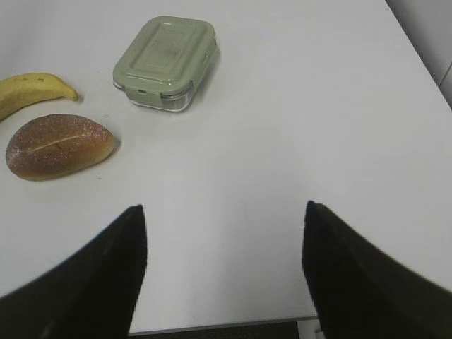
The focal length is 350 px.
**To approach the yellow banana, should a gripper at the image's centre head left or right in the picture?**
Left

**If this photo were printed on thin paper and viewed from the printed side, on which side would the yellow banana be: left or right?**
Left

